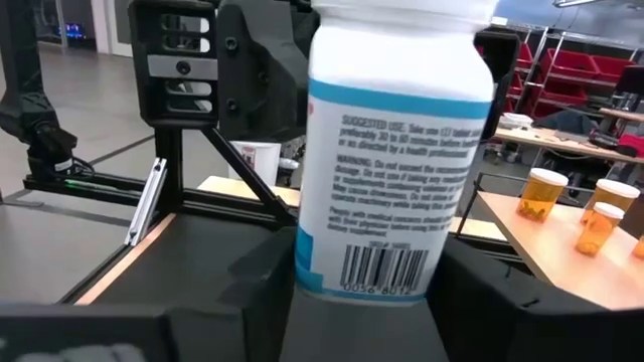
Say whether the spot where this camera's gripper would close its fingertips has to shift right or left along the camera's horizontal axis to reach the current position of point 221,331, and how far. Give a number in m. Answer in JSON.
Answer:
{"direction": "left", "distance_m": 0.026}

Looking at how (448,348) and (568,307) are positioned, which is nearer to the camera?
(568,307)

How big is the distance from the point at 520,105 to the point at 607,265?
4447mm

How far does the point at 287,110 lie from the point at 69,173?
710 millimetres

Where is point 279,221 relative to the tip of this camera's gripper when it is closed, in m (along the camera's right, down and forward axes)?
(-0.092, 0.054, 0.489)

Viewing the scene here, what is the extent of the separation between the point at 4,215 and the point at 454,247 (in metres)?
2.530

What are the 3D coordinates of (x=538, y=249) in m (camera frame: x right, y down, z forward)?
(0.254, 0.080, 0.381)

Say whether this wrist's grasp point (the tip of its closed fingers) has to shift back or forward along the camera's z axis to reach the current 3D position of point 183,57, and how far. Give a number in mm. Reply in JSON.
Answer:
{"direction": "forward", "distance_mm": 44}

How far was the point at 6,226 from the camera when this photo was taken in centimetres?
174.2

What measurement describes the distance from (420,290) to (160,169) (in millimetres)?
566

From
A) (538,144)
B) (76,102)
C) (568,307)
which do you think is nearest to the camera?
(568,307)

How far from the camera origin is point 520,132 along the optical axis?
92.96 inches

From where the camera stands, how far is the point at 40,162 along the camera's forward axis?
58.4 centimetres

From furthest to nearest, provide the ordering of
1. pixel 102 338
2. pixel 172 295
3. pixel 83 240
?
1. pixel 83 240
2. pixel 172 295
3. pixel 102 338

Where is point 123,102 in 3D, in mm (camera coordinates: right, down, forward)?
(-2610, -1047, 4196)

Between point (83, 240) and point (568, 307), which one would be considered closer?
point (568, 307)

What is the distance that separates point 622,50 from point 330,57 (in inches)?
219.98

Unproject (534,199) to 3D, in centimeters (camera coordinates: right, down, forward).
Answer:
(29.4, 2.4, 44.8)

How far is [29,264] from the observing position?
151.6 cm

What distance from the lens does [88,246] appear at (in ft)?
5.533

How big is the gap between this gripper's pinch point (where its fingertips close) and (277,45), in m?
0.079

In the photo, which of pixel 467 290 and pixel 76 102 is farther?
pixel 76 102

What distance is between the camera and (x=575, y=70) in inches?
152.85

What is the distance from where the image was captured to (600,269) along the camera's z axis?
1.175 feet

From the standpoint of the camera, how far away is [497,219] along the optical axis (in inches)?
17.62

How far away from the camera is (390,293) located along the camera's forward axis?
0.084 metres

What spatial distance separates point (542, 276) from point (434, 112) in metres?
0.363
